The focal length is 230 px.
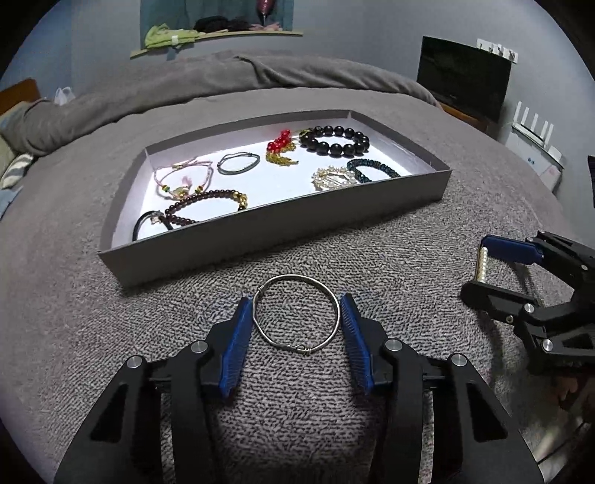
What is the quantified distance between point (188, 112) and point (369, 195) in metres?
0.486

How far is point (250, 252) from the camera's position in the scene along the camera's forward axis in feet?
0.482

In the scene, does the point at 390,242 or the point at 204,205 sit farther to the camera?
the point at 204,205

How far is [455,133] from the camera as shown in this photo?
0.401 metres

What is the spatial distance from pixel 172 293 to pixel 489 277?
0.224 m

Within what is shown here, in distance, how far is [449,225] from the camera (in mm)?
169

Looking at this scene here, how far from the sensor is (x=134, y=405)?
4.4 centimetres

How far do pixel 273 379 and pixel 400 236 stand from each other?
0.421 feet

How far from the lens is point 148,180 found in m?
0.218

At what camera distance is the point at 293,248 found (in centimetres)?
15.1

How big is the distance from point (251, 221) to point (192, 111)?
1.574 feet

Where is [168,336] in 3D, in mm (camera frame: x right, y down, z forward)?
(-71, 50, 105)

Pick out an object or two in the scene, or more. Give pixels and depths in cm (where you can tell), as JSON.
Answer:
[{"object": "thin round silver wire bangle", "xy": [296, 315]}, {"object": "shallow grey cardboard tray", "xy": [268, 231], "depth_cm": 13.9}, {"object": "pink cord", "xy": [184, 179]}, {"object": "bed", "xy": [93, 298]}]

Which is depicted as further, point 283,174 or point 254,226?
point 283,174

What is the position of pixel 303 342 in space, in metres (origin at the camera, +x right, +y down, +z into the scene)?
(0.003, 0.048, 0.107)

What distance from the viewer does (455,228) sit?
166 millimetres

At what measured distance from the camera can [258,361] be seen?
99mm

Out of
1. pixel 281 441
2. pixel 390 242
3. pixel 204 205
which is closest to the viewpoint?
pixel 281 441
